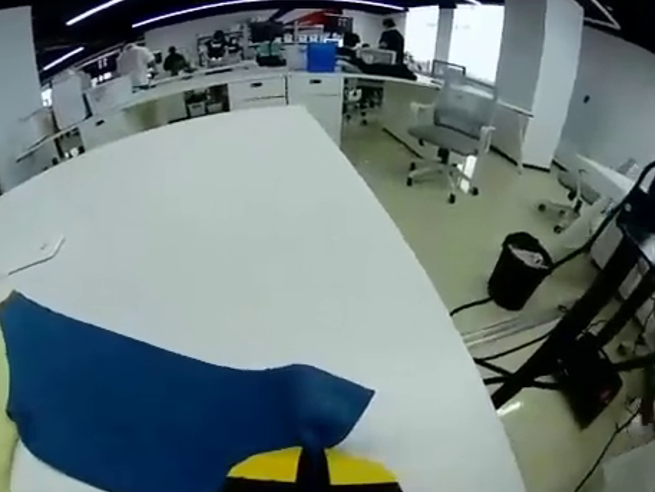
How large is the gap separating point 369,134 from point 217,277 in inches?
129.84

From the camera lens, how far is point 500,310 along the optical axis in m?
1.267

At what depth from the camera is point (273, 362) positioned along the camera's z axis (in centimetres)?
19.1

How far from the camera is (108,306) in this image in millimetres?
224

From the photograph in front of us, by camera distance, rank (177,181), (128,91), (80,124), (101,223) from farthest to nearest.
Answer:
(128,91), (80,124), (177,181), (101,223)

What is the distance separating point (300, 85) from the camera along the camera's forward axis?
193.9cm

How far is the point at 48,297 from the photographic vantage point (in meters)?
0.229

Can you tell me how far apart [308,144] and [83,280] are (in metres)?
0.429

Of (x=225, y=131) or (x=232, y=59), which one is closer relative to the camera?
(x=225, y=131)

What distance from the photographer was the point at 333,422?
0.119 metres

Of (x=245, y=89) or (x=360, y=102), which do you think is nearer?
(x=245, y=89)

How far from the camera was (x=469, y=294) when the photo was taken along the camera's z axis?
132.9 cm

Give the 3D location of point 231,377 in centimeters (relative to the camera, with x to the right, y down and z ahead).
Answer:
(-6.2, 8.3, 17.4)

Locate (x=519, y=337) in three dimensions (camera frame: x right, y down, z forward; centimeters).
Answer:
(89.3, 36.9, 114.4)

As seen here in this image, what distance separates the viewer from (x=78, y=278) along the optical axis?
0.832ft

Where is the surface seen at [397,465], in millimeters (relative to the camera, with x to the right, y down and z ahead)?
(44, 123, 137)

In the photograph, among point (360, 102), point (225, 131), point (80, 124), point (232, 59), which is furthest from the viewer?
point (232, 59)

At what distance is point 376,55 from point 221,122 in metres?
2.875

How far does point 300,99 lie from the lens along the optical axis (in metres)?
2.003

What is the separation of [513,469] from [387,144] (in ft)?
10.234

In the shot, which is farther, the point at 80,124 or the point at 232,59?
the point at 232,59

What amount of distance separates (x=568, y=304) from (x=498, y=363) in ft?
2.524

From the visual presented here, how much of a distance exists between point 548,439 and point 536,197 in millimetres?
2380
